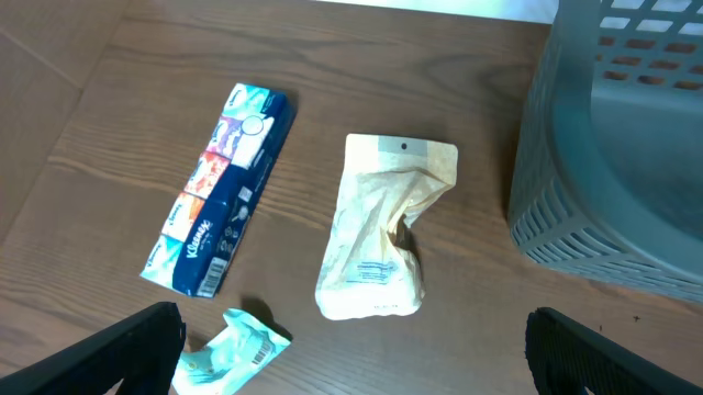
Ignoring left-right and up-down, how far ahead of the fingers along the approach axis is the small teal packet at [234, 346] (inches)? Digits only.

8.0

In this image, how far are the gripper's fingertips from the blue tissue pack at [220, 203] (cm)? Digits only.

35.3

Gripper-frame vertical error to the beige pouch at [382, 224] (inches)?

down by 4.9

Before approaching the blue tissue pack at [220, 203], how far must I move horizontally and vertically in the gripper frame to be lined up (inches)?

left by 6.1 / down by 4.5

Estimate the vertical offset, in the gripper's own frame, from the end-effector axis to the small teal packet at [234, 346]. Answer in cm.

down by 24.1

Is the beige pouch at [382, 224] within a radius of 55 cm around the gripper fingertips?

yes

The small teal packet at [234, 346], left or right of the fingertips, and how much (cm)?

left by 12.9

